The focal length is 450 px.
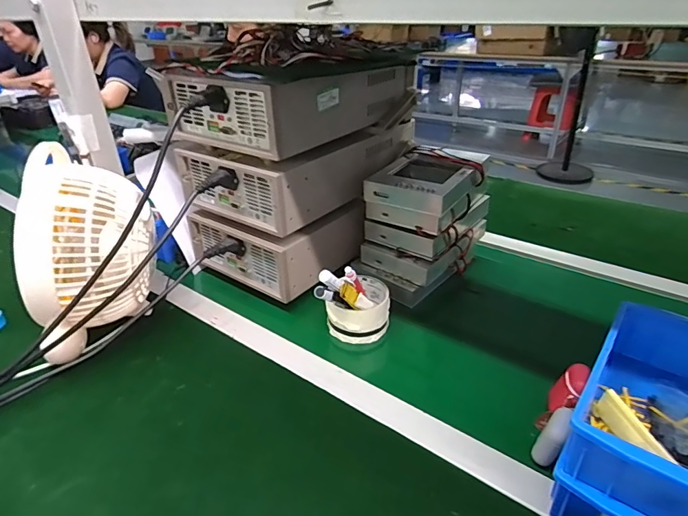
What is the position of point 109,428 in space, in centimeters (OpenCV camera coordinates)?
(-25.8, 18.8, 49.1)

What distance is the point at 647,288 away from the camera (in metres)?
0.701

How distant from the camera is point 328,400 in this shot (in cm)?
51.4

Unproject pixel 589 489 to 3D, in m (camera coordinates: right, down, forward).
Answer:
(0.193, 0.182, 0.352)

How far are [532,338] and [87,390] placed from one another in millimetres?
582

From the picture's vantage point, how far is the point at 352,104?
2.117 ft

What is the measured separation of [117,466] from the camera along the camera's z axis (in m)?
0.451

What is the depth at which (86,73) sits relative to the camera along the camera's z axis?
0.625 meters

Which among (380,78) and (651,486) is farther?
(380,78)

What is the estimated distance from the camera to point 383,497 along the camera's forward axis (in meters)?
0.415

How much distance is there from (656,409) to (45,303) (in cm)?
64.8

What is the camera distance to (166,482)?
434 mm

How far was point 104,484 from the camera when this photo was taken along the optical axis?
43.2 centimetres

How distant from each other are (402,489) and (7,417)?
1.479ft

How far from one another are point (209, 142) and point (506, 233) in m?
0.610

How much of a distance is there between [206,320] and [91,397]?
17.9 cm

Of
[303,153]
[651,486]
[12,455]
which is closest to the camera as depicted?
[651,486]

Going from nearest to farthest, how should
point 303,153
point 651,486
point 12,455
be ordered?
point 651,486
point 12,455
point 303,153

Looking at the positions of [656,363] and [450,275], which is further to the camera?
[450,275]

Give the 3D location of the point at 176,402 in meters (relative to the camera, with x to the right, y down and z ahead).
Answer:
(-0.196, 0.169, 0.523)

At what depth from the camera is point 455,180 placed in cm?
64.9

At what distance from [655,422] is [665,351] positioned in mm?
98
